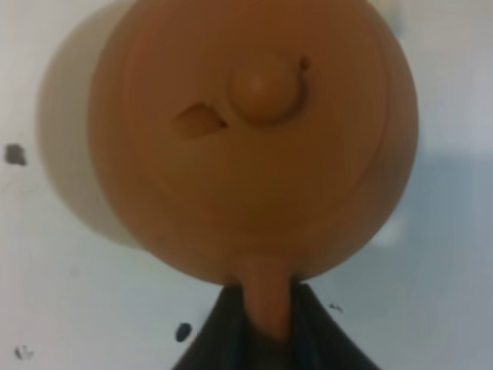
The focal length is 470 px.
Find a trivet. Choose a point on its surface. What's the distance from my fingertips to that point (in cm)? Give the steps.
Where the fingertips would meet: at (257, 303), depth ≈ 12.0 cm
Trivet: at (65, 162), depth ≈ 19.9 cm
Forward = object depth - fingertip depth = 19.9 - 12.0 = 7.9 cm
Right of the fingertips ≈ -7.9 cm
Down from the fingertips ≈ -4.0 cm
Distance = √(forward² + right² + down²) = √(7.9² + (-7.9)² + (-4.0)²) = 11.9 cm
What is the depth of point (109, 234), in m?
0.206
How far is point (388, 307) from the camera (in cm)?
23.1
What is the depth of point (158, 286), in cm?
21.5
